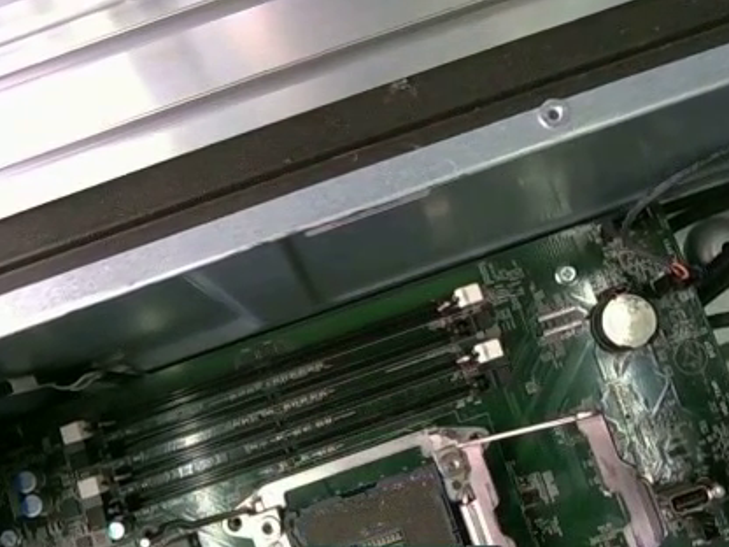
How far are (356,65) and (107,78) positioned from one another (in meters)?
0.106

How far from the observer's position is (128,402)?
25.4 centimetres

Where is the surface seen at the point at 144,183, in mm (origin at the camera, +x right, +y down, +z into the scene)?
(-36, -15, 115)

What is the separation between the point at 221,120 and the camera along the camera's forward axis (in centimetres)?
29.7

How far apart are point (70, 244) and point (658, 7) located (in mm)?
104

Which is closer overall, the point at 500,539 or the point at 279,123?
the point at 279,123

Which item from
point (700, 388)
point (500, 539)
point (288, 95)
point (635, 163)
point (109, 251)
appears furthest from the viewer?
point (288, 95)

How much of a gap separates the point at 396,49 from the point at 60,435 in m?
0.206

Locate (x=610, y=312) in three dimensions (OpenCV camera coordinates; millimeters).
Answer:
(90, 15, 255)

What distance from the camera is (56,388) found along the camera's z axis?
231 mm

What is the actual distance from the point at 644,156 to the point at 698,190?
0.409 feet

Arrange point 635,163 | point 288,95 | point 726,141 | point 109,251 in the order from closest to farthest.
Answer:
point 109,251, point 635,163, point 726,141, point 288,95

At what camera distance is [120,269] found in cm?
11.3

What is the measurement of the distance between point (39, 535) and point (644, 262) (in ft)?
0.816

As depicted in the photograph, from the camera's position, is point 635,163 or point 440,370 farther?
point 440,370

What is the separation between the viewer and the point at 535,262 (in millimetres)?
263

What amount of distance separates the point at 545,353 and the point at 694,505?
74 mm

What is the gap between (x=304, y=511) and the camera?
0.246m

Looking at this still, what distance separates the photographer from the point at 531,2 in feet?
0.995

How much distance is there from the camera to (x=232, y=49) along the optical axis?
303 mm

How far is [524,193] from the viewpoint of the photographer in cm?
16.9

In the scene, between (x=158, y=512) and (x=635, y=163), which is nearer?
(x=635, y=163)

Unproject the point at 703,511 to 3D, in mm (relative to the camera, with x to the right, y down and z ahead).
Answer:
(122, 85, 244)
